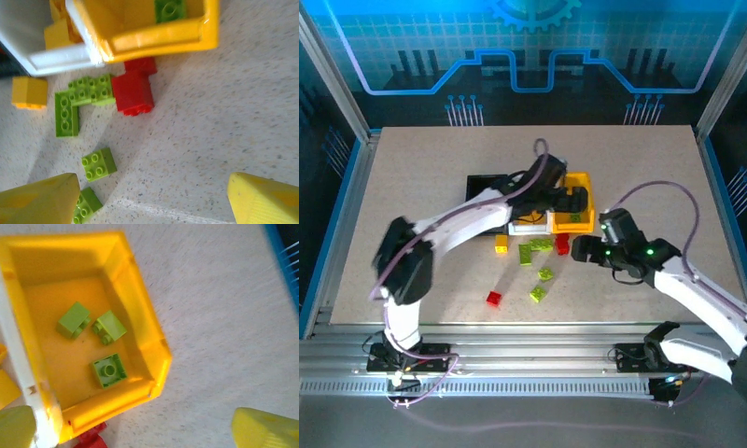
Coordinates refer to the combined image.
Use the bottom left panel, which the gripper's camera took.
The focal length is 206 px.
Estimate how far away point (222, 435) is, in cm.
30.1
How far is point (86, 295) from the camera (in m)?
0.26
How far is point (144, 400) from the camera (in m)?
0.23
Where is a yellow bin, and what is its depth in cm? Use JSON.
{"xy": [142, 310], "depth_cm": 21.0}
